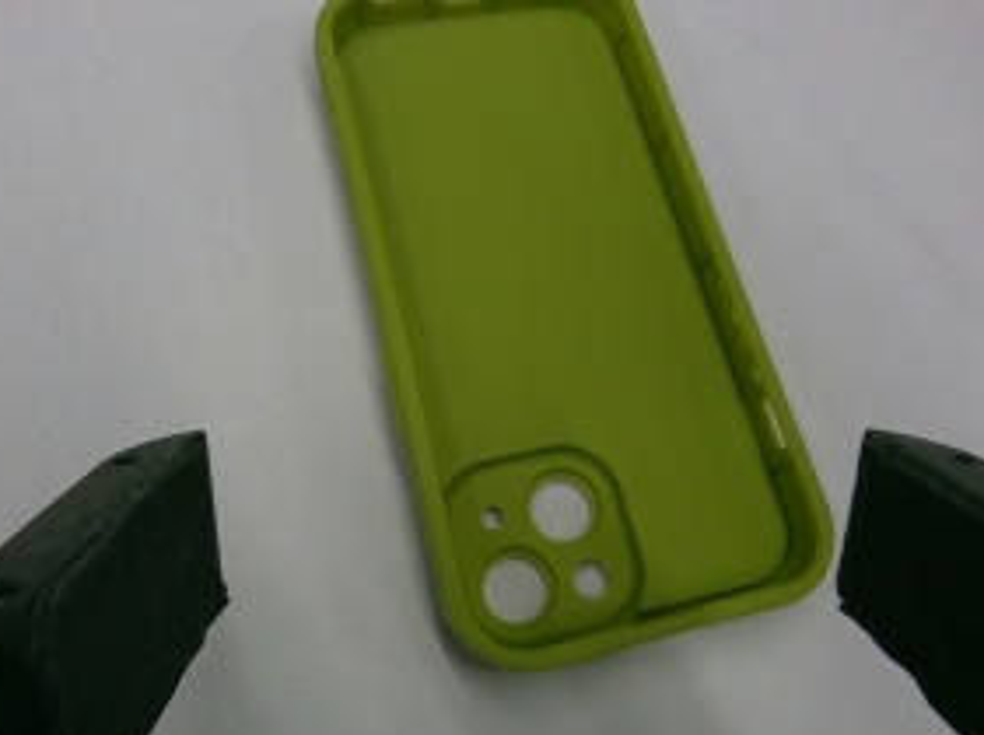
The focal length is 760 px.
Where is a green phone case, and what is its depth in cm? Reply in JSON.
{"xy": [569, 334], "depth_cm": 16.4}
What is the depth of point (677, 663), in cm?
14.7
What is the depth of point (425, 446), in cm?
14.6
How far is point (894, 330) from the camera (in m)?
0.176
